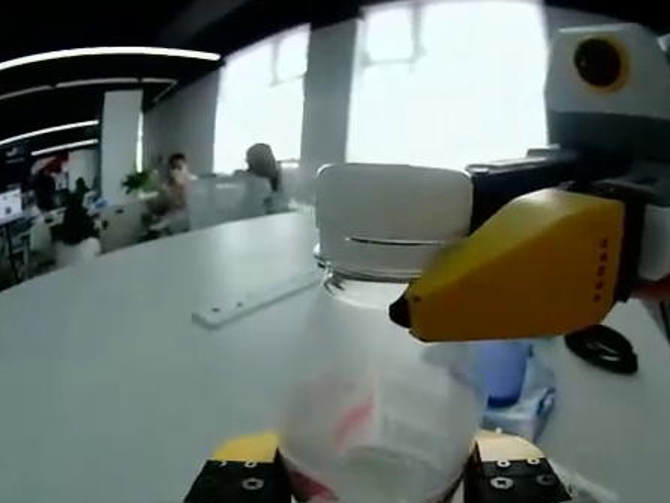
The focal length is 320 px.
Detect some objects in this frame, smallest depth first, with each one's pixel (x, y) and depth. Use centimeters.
black tape roll: [604, 348]; 32.1 cm
white power strip: [213, 317]; 36.3 cm
green potted plant: [133, 182]; 247.2 cm

